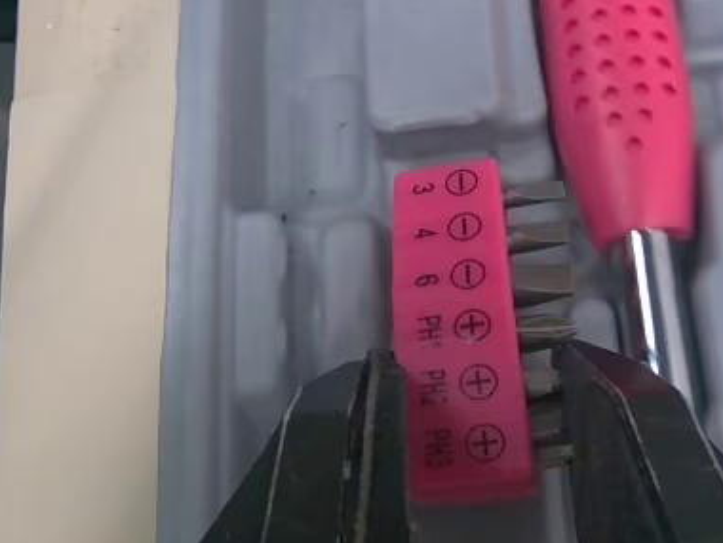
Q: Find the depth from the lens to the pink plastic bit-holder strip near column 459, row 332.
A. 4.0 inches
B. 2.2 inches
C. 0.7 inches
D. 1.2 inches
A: A. 4.0 inches
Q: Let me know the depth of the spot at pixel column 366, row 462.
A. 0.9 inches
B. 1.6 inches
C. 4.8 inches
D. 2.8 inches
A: D. 2.8 inches
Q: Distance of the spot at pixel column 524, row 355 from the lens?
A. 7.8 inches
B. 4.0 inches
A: B. 4.0 inches
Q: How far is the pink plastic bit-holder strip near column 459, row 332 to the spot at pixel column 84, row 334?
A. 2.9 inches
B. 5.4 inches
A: A. 2.9 inches
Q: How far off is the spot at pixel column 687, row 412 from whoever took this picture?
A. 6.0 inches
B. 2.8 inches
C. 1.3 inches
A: B. 2.8 inches
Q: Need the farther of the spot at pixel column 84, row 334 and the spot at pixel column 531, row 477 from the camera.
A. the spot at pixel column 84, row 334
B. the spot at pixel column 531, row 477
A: A. the spot at pixel column 84, row 334
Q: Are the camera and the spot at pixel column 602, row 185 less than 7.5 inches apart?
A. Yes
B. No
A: A. Yes
